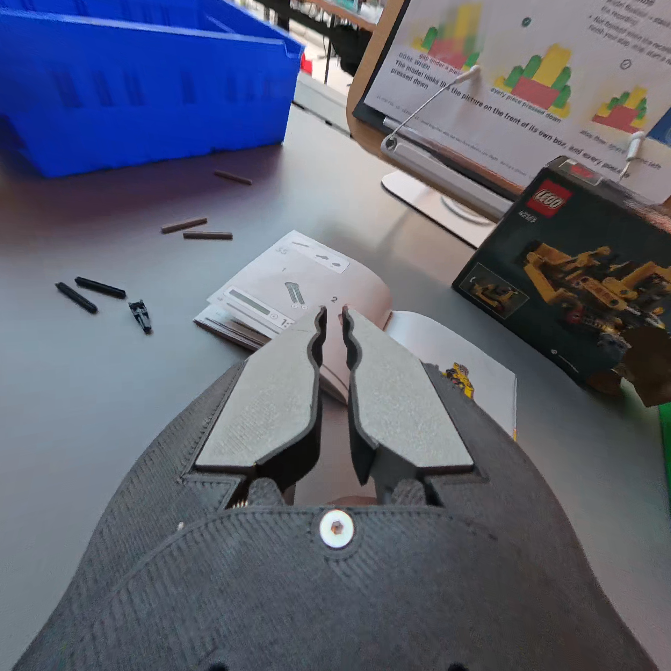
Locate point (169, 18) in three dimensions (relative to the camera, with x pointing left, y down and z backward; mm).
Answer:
(213, -408, -362)

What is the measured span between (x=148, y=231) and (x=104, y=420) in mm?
160

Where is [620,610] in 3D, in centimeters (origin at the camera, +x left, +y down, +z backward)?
(-15.8, 15.2, -15.6)

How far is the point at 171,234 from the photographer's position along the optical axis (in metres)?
0.237

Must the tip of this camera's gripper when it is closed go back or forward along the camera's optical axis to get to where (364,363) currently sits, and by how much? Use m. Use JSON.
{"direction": "back", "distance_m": 0.058}

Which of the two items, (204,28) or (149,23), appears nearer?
(149,23)

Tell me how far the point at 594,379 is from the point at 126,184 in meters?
0.463

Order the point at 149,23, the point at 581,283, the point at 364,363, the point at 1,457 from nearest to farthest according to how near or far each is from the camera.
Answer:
the point at 364,363, the point at 1,457, the point at 581,283, the point at 149,23

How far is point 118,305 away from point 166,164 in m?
0.191

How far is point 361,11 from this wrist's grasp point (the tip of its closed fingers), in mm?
2200

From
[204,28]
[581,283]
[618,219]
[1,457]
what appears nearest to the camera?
[1,457]

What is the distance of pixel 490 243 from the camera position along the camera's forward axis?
0.793 feet

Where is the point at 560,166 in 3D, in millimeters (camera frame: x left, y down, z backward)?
(-156, -117, -196)

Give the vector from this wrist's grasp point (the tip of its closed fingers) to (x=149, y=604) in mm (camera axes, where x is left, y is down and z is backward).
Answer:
(27, 53, 112)

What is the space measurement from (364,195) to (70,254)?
11.85 inches

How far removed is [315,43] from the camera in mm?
3658

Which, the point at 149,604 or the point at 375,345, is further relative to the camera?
the point at 375,345

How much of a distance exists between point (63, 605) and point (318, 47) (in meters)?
5.296

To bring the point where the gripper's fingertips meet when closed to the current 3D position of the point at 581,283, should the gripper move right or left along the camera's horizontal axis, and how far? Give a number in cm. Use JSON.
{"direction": "right", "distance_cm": 18.7}

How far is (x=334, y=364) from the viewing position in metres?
0.183

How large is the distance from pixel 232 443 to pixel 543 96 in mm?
361

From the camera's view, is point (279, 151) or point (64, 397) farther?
point (279, 151)

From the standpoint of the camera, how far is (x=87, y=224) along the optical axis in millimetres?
221

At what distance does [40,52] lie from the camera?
7.31 inches

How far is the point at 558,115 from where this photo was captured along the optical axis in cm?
24.7

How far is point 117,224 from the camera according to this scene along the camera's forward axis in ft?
0.751

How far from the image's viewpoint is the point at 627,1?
217 mm
